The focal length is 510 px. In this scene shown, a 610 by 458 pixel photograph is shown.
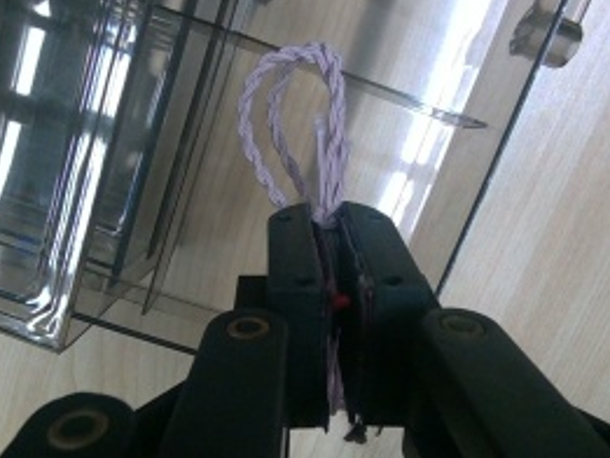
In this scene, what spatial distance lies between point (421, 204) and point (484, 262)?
0.121ft

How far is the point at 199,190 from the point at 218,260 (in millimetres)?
31

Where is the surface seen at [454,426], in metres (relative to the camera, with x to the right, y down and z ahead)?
(0.018, 0.024, 0.063)

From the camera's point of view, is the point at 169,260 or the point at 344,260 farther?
the point at 169,260

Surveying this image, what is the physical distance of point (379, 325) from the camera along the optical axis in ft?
0.267

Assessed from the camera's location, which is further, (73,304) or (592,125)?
(592,125)

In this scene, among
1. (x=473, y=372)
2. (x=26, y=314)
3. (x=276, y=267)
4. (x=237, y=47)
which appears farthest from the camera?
(x=237, y=47)

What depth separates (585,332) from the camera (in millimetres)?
223

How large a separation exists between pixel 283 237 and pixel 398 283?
1.04 inches

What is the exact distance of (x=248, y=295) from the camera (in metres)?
0.092

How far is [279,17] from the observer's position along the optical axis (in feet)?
0.641

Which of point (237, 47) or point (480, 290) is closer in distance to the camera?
point (237, 47)

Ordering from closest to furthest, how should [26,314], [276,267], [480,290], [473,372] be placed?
[473,372] → [276,267] → [26,314] → [480,290]

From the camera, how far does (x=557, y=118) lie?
20.4 cm

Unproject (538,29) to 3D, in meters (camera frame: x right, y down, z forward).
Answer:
(0.051, -0.043, 0.113)

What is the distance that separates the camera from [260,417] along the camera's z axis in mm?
58

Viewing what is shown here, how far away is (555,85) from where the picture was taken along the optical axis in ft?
0.662

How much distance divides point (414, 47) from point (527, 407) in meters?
0.167

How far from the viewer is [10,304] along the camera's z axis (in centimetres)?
11.0

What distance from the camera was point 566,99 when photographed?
0.665 ft

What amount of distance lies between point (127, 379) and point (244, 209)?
0.319 feet

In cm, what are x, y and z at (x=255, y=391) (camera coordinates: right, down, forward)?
(-0.6, 2.0, 6.2)

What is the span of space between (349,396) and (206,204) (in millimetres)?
137
